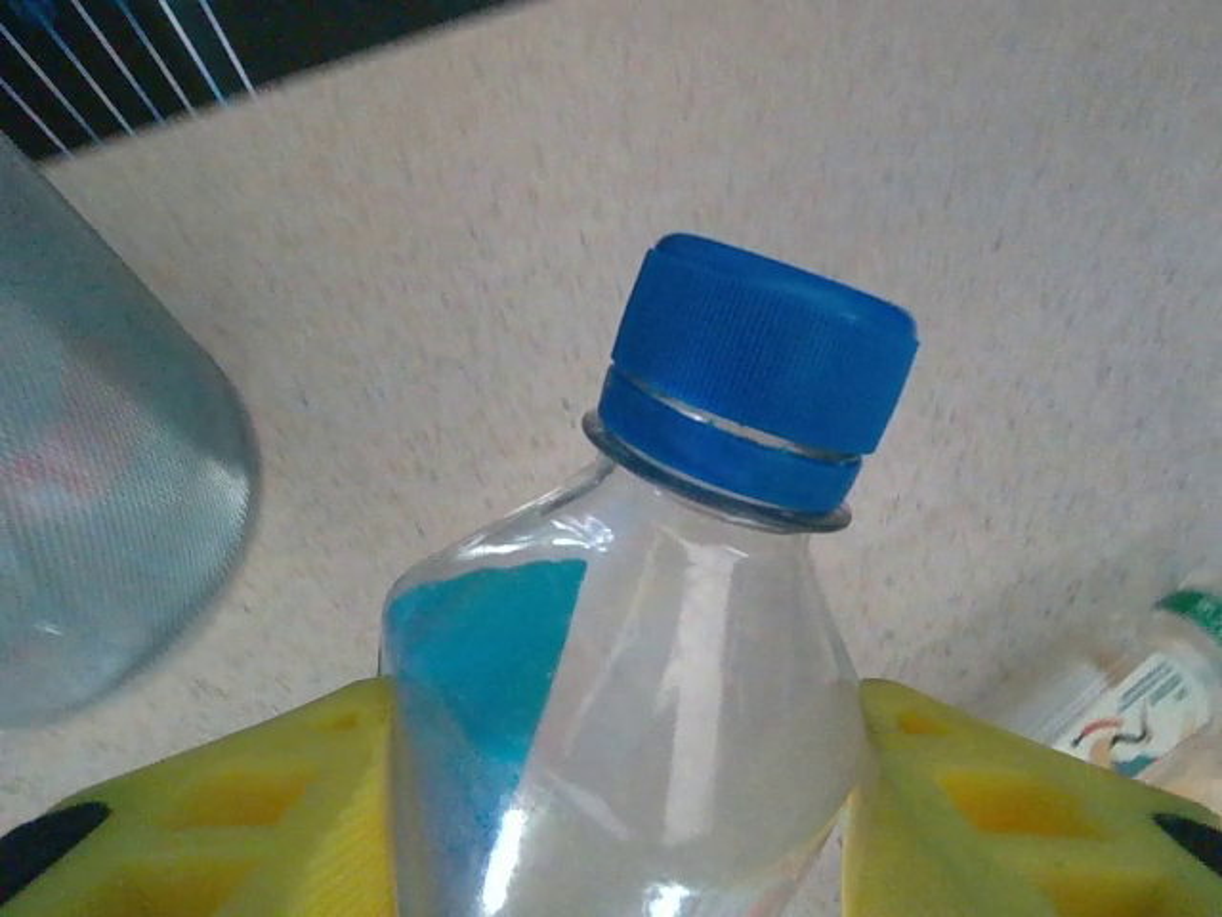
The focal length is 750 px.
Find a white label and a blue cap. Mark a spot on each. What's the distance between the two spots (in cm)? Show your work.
White label: at (1156, 707), depth ≈ 30.0 cm
Blue cap: at (757, 373), depth ≈ 7.9 cm
Difference in the image plane ≈ 23.5 cm
Depth difference = 30.0 − 7.9 = 22.1 cm
Total distance = √(difference in the image plane² + depth difference²) = √(23.5² + 22.1²) = 32.3 cm
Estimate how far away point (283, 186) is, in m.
0.431
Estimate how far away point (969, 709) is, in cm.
35.4
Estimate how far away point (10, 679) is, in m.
0.267
